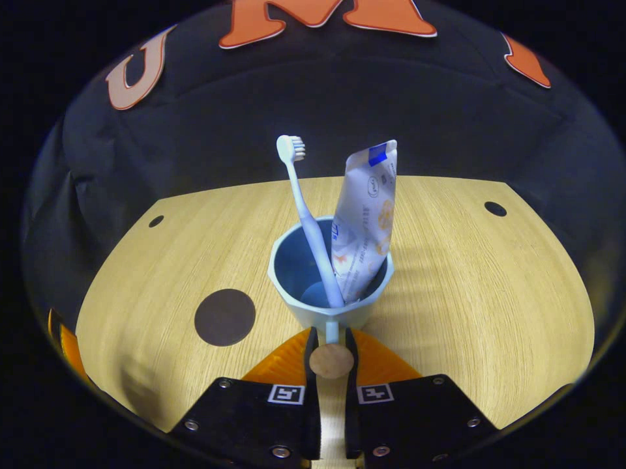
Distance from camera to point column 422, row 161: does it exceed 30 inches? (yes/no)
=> No
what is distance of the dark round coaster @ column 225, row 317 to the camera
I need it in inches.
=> 8.4 inches
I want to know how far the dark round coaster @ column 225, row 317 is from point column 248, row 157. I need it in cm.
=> 38.0 centimeters
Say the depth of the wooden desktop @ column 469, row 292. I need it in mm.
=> 183 millimeters
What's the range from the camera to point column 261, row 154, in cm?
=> 42.7 centimeters
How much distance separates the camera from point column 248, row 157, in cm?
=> 43.3 centimeters
